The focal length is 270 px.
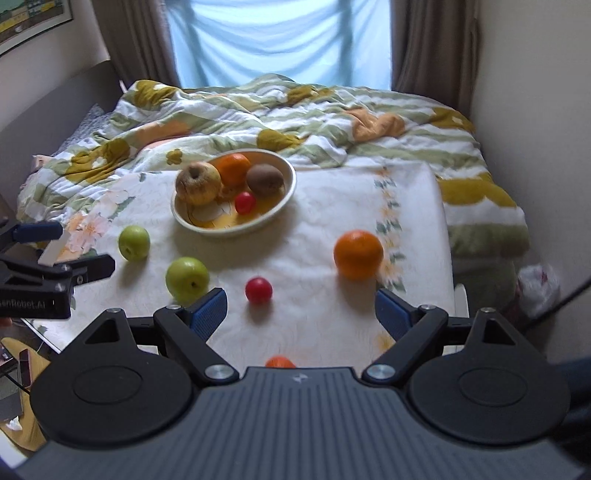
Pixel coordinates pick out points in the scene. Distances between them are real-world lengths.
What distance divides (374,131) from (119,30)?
1587mm

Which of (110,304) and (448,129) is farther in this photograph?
(448,129)

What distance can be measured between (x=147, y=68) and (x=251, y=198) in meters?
1.50

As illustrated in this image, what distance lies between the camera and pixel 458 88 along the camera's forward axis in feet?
3.58

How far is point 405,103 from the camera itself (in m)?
1.04

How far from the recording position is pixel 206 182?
0.38 meters

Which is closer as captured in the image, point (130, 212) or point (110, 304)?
point (110, 304)

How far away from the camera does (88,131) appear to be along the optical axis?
1.04 metres

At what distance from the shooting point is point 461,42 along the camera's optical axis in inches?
36.07

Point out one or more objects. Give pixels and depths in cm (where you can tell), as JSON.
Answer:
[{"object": "small red fruit", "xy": [259, 291], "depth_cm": 28.8}, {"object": "white plastic bag", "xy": [539, 288]}, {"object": "white bowl", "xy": [290, 177], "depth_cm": 40.5}, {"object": "orange", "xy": [358, 254], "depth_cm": 28.6}]

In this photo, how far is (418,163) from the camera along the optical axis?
0.43m

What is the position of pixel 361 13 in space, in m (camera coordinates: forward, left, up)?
(1.085, -0.328, 1.114)

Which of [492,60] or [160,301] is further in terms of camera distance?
[492,60]

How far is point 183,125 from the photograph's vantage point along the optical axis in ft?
3.10

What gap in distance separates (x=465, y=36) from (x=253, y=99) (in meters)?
1.04

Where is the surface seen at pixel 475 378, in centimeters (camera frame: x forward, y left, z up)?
(4.7, -4.1, -3.5)

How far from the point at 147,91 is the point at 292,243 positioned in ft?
3.80

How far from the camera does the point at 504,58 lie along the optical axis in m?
0.67
